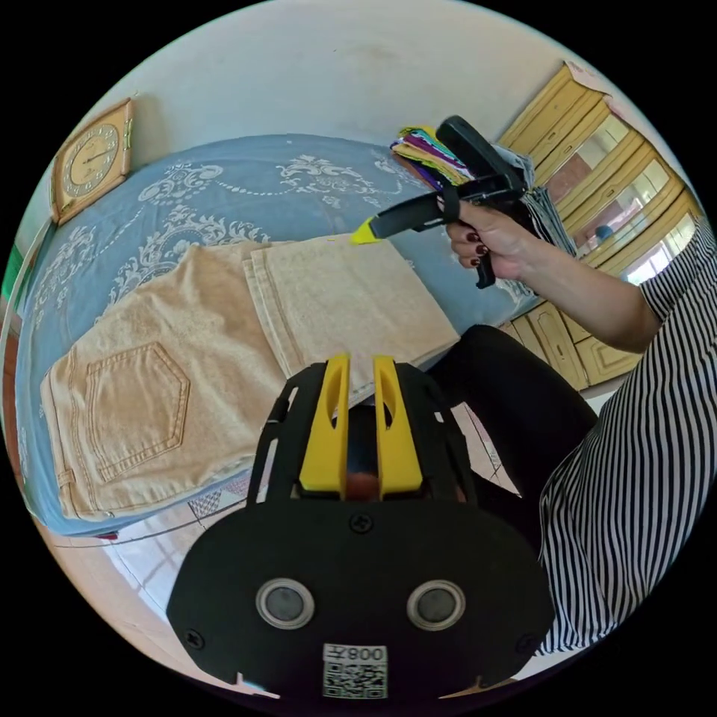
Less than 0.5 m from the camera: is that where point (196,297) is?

Yep.

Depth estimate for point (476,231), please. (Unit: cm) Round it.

Approximately 18 cm.

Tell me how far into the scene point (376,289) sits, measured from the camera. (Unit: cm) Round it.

Approximately 33 cm.

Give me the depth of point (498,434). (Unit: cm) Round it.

Approximately 37 cm.

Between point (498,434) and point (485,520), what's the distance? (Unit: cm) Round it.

Approximately 42 cm.

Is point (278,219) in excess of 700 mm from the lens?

Nope.

